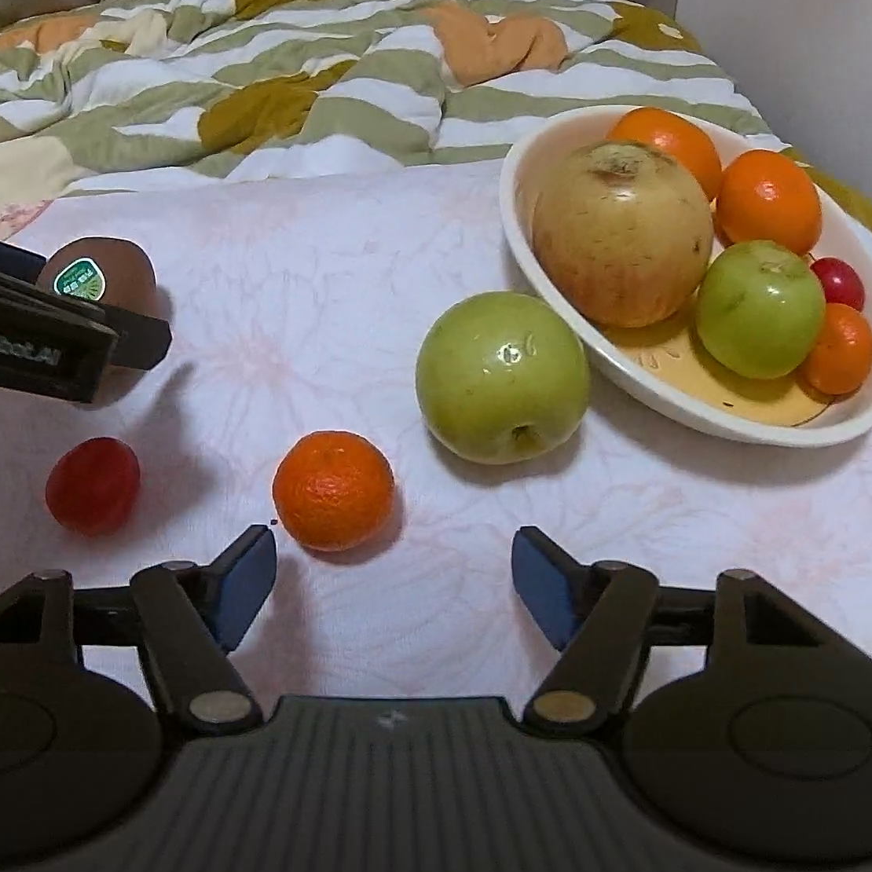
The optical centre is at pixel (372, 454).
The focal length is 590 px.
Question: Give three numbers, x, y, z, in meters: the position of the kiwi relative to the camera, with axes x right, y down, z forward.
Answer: -0.106, -0.044, 0.192

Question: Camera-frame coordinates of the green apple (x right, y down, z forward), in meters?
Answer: 0.032, -0.006, 0.164

